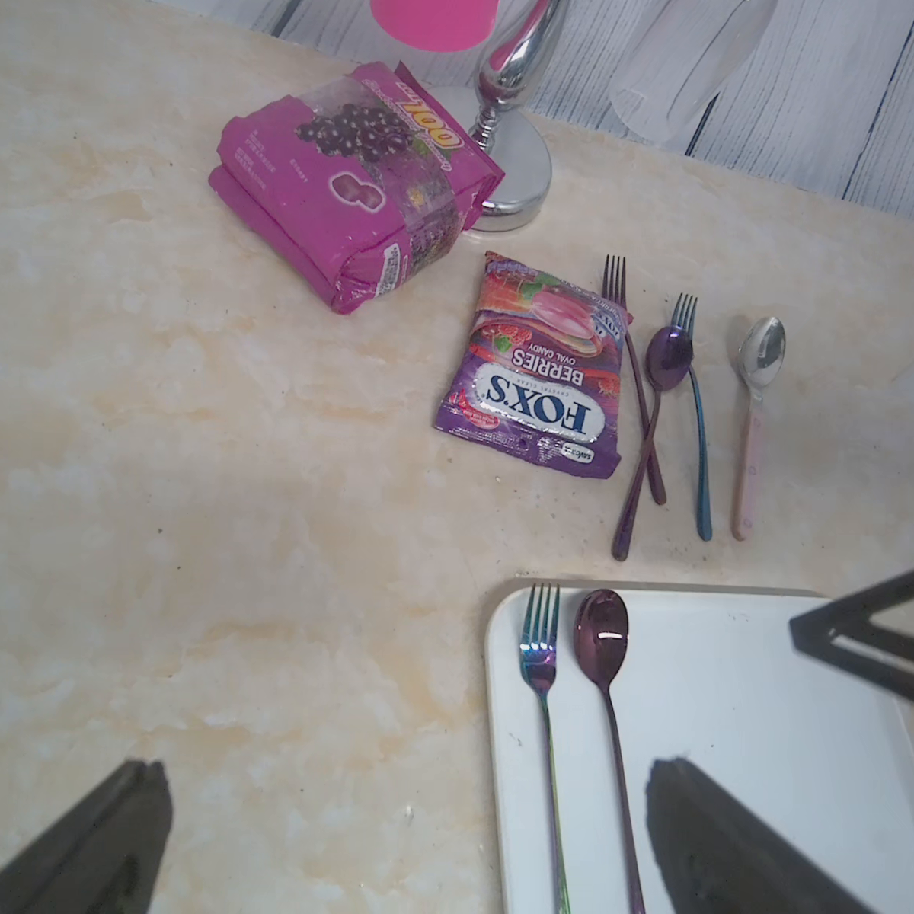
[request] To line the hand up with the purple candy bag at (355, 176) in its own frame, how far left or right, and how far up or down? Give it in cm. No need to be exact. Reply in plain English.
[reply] The sideways and vertical offset from the gripper's axis to the purple candy bag at (355, 176) is 2cm to the left and 10cm up.
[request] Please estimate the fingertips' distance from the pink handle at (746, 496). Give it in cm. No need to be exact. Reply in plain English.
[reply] Distance from the claw tips to the pink handle at (746, 496) is estimated at 41cm.
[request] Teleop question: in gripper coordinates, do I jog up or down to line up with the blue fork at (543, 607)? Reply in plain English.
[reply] For pointing at the blue fork at (543, 607), the required vertical shift in the end effector's frame is down.
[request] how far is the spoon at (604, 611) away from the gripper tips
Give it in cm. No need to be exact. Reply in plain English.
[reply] From the end effector fingertips to the spoon at (604, 611) it is 25cm.
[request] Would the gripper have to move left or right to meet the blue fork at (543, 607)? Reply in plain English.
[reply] From the hand's current position, the blue fork at (543, 607) is to the right.
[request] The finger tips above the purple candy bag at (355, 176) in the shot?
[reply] No.
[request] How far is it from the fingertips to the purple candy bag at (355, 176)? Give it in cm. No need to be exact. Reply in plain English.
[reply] The purple candy bag at (355, 176) lies roughly 33cm from the fingertips.
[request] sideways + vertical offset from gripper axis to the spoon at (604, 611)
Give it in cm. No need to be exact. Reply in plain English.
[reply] In the gripper frame, pointing the fingers straight at the spoon at (604, 611) calls for a shift of 13cm to the right and 12cm down.
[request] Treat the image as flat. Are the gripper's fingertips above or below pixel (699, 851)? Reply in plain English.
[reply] In the image, the gripper's fingertips are above pixel (699, 851).
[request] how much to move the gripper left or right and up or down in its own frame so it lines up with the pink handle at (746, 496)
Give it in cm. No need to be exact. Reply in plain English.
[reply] To center the pink handle at (746, 496) on the tool axis, the gripper moves 28cm to the right and 11cm down.
